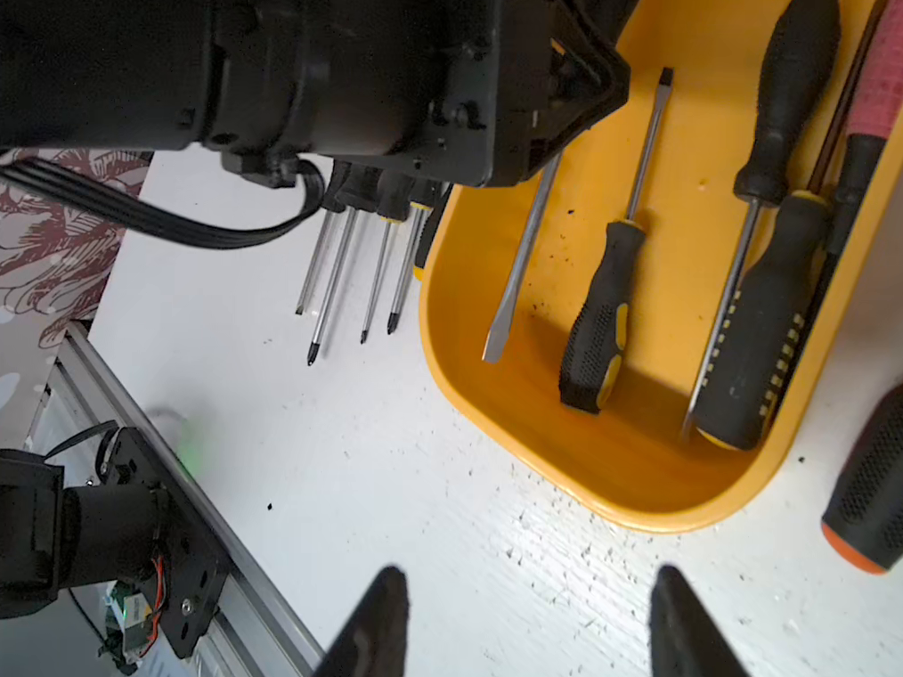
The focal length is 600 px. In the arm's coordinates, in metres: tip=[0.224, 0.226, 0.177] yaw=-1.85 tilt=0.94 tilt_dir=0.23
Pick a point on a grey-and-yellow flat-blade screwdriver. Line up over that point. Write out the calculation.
Grey-and-yellow flat-blade screwdriver: at (798, 64)
Going straight down, the gripper lands at: (768, 522)
Error right in the image ≈ 0.037 m
Error up in the image ≈ 0.157 m
Image right, in the arm's axes = (cos(yaw), sin(yaw)) = (cos(-1.85), sin(-1.85)) = (-0.276, -0.961)
Image up, in the arm's axes = (-sin(yaw), cos(yaw)) = (0.961, -0.276)
Move = error right · image right + error up · image up = 0.037 · (-0.276, -0.961) + 0.157 · (0.961, -0.276) = (0.141, -0.079) m
Target = tip + move = (0.224, 0.226) + (0.141, -0.079) = (0.365, 0.147) m
Length of the move = √(0.141² + (-0.079)²) = 0.162 m
Lined up before the move (within 0.02 m)? 0.162 ≥ 0.02, so no
